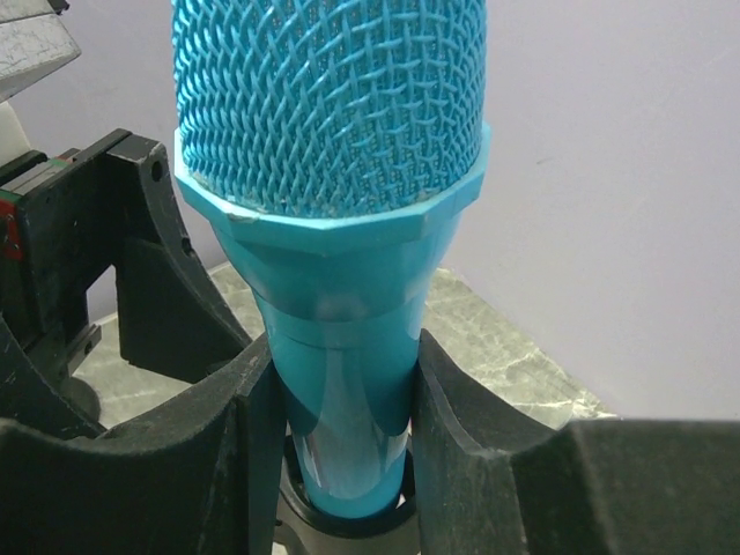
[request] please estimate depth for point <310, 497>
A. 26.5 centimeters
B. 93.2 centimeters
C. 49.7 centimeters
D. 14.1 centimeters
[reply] D.
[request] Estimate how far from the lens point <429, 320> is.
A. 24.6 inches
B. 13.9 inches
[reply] A.
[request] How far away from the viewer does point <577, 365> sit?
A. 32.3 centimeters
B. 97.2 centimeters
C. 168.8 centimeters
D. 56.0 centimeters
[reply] D.
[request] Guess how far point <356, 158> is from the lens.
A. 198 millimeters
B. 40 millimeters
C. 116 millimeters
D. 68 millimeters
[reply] D.
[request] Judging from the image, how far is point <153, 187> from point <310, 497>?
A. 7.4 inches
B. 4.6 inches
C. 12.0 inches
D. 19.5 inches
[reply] B.
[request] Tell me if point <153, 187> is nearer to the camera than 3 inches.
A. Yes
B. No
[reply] B.
